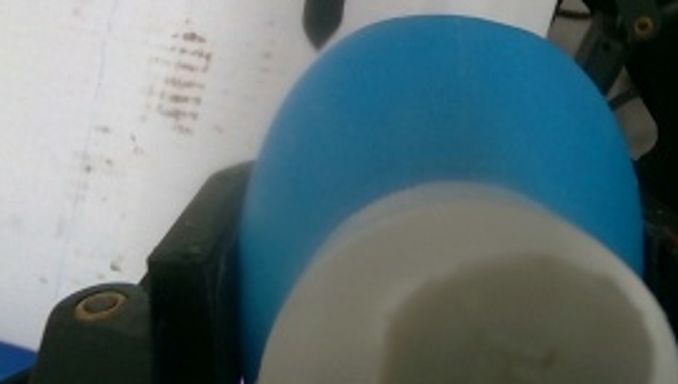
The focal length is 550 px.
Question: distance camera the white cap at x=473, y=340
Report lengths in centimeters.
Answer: 5.6 cm

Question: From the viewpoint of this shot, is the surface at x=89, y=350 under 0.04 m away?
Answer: no

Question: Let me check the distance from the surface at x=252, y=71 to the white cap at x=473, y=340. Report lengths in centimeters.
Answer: 35.6 cm

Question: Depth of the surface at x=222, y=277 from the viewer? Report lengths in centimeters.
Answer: 8.1 cm

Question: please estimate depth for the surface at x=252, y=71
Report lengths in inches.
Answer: 15.3 in

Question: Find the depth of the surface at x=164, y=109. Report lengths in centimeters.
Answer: 39.9 cm

